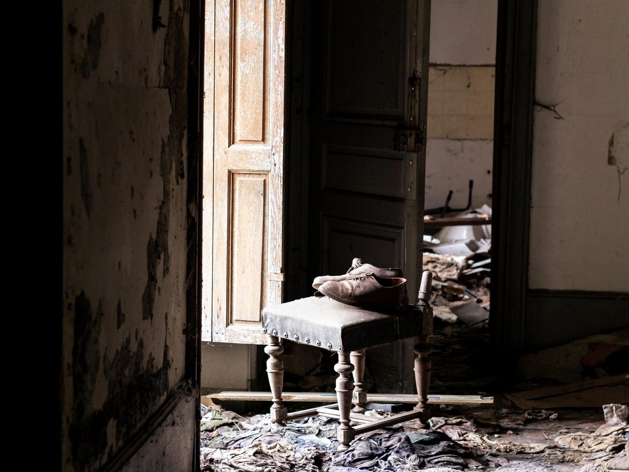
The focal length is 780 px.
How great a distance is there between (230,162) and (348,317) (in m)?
1.13

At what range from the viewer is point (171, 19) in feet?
7.84

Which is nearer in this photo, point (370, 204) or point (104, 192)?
point (104, 192)

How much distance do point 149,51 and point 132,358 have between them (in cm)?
86

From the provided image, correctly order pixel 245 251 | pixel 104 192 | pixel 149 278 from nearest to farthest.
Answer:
pixel 104 192 < pixel 149 278 < pixel 245 251

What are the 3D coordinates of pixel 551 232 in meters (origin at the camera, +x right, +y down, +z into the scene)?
(1.37, -0.02, 4.50)

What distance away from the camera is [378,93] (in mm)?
3972

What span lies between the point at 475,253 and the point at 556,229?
2.89 metres

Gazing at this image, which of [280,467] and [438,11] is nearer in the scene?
[280,467]

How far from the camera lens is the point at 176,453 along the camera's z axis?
251 cm

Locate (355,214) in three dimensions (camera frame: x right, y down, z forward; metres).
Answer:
(0.22, -0.11, 4.18)

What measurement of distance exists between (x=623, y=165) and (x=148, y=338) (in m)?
3.18

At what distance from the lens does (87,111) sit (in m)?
1.75

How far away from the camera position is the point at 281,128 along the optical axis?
3740 mm

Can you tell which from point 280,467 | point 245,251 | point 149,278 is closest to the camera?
point 149,278

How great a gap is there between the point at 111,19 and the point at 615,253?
3469 mm

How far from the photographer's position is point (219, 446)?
11.0ft

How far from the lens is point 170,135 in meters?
2.40

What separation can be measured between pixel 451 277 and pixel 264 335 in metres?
3.38

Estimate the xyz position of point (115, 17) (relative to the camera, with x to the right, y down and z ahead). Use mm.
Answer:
(-484, -531, 1899)

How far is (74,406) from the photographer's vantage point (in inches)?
68.3

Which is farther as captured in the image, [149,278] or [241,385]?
[241,385]

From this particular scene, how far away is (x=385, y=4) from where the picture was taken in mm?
3864
